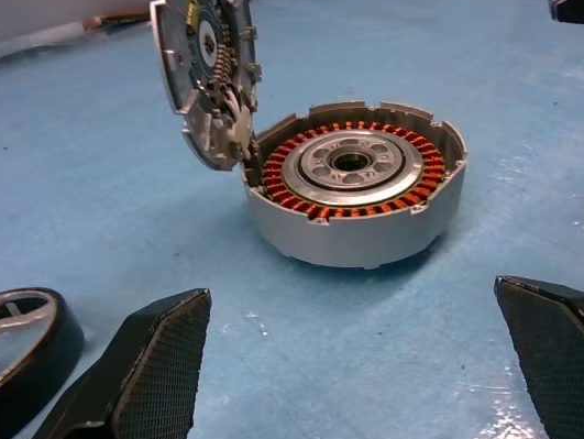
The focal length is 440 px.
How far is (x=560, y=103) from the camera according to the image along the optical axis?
0.269m

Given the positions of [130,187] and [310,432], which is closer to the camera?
[310,432]

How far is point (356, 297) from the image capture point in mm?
166

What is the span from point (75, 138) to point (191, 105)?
0.204 m

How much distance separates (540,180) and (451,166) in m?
0.058

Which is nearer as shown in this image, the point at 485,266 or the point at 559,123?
the point at 485,266

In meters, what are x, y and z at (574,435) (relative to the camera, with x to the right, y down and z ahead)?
(0.050, 0.038, 0.072)

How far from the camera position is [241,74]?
7.45 inches

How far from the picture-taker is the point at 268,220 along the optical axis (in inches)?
6.65

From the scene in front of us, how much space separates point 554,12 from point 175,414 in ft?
0.490

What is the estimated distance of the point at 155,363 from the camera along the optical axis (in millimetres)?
74

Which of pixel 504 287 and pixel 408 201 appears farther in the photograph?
pixel 408 201

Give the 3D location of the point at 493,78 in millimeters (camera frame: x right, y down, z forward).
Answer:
(145, -102, 308)

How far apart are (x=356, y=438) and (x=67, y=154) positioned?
10.04 inches

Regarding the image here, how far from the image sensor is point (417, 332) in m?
0.150

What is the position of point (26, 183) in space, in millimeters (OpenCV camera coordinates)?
(-157, -21, 263)

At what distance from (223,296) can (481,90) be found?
232mm

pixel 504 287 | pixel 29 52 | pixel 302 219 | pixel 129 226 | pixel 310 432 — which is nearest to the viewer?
pixel 504 287

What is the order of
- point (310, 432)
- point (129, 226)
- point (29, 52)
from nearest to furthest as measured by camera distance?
1. point (310, 432)
2. point (129, 226)
3. point (29, 52)

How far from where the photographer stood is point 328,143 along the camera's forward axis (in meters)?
0.199

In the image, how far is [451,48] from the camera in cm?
35.9

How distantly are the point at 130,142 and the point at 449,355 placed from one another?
9.42 inches

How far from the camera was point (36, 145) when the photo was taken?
0.986 ft
